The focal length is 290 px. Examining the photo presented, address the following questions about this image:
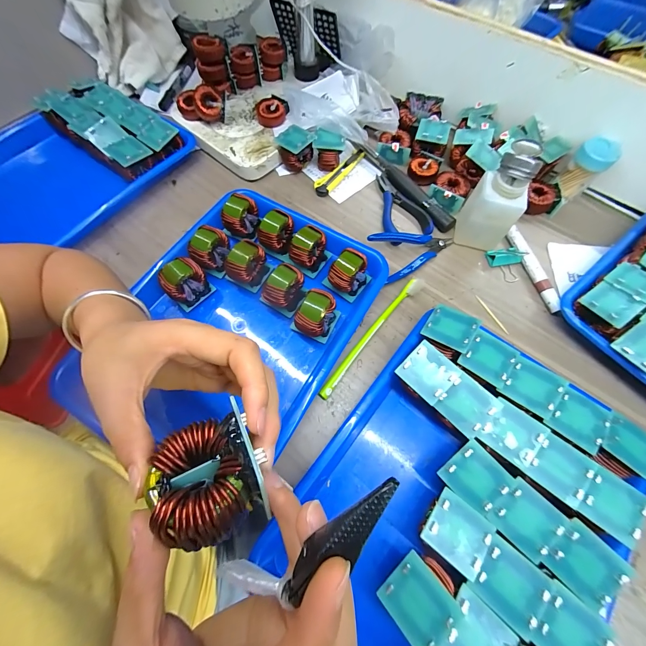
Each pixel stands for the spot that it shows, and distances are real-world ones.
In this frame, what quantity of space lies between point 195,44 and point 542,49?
0.479 meters

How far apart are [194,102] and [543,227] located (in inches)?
21.58

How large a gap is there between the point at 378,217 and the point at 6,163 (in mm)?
600

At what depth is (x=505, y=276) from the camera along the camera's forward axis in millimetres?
385

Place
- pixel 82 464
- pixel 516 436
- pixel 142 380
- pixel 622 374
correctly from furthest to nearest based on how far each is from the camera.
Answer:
1. pixel 622 374
2. pixel 516 436
3. pixel 82 464
4. pixel 142 380

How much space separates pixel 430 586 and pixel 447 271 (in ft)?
1.079

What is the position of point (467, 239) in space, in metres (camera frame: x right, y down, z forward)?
(0.198, -0.114, 0.395)

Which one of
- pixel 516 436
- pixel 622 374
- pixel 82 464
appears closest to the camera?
pixel 82 464

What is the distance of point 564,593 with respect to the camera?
21.6 cm

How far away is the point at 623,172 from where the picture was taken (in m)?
0.406

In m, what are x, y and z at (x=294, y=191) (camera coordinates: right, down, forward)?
(-0.044, -0.200, 0.442)

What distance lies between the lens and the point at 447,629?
0.668 ft

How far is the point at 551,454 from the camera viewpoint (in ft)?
0.831

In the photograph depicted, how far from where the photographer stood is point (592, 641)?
207 millimetres

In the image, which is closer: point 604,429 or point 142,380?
point 142,380

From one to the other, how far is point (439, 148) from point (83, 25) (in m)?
0.607

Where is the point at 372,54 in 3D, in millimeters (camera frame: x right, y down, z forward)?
(75, -404, 436)

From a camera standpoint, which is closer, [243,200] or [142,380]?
[142,380]

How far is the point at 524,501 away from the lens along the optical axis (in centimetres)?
24.1

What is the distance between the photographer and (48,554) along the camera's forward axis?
17.6cm

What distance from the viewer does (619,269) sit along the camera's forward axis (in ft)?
1.115

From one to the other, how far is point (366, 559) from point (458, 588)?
0.076 meters
